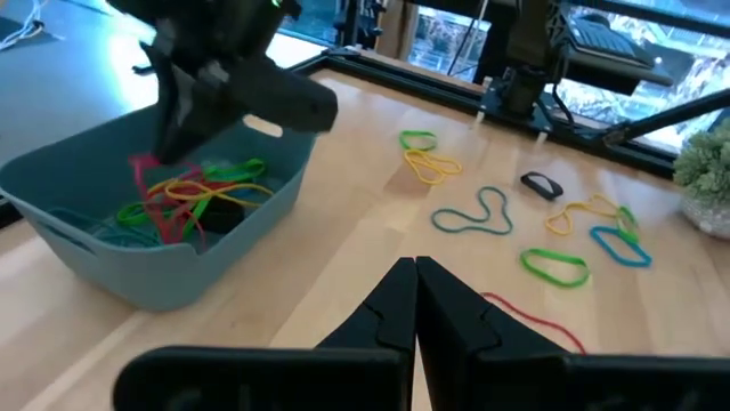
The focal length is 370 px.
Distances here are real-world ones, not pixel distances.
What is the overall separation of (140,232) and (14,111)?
7.458ft

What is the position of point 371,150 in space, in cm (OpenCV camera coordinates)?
(0.4, -8.0, 49.9)

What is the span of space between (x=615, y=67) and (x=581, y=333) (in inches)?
32.59

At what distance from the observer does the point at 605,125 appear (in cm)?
63.3

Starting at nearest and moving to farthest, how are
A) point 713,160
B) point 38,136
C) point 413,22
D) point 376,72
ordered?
point 713,160
point 376,72
point 38,136
point 413,22

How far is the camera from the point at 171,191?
12.89 inches

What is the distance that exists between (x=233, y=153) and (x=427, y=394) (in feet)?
0.99

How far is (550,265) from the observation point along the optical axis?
37.7 centimetres

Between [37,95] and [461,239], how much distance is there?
261.4 cm

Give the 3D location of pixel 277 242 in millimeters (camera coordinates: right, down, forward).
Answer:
(-83, 30, 337)

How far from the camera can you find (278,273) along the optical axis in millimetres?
309

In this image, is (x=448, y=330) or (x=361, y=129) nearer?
(x=448, y=330)

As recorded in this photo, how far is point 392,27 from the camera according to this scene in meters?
2.50

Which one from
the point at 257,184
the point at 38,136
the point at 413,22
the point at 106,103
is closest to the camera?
the point at 257,184

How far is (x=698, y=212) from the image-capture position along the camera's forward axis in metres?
0.46

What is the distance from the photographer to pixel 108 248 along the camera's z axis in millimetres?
203

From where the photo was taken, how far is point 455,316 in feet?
0.23

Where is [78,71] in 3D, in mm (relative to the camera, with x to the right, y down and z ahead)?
(-1838, -875, 2312)

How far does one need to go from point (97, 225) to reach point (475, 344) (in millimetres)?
344

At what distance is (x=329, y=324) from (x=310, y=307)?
0.02m

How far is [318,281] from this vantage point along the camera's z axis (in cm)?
31.0

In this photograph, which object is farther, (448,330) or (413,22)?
(413,22)

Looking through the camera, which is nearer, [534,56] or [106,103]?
[534,56]
